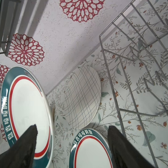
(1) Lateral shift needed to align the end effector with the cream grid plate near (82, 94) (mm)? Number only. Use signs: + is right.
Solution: 42
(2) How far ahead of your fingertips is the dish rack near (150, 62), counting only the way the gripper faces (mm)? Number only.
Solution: 208
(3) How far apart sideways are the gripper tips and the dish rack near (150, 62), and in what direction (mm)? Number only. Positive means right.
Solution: 214
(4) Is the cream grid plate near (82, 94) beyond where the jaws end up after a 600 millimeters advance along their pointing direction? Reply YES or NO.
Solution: NO
